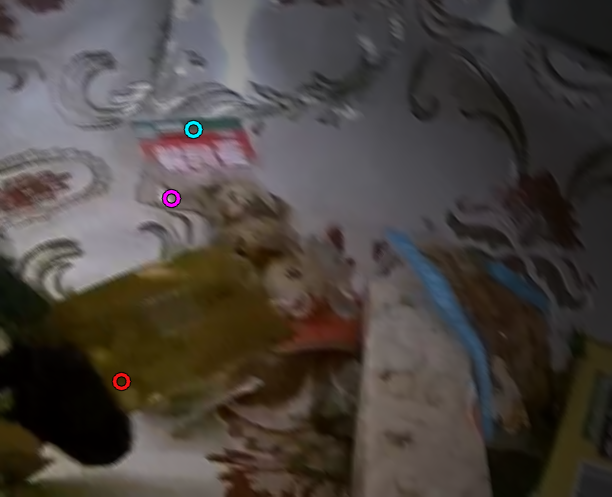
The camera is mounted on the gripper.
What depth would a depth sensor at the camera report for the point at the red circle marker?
16.5 cm
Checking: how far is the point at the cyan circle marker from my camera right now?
32.8 cm
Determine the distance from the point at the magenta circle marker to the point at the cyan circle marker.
3.6 cm
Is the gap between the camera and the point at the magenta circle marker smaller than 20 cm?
nope
